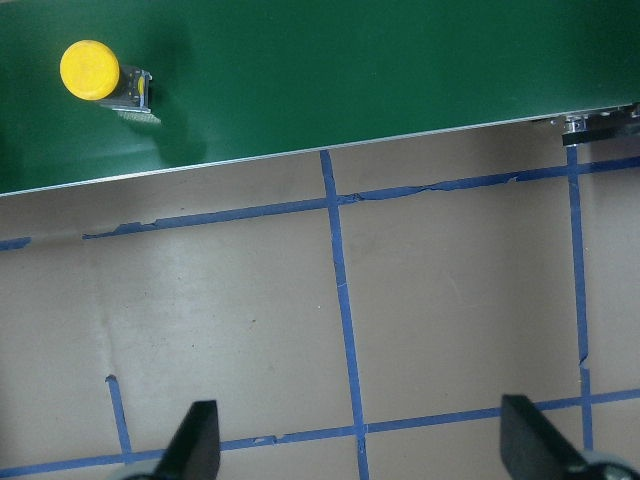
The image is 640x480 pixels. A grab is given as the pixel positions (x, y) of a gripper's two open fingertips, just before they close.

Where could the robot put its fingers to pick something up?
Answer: [[53, 73], [162, 86]]

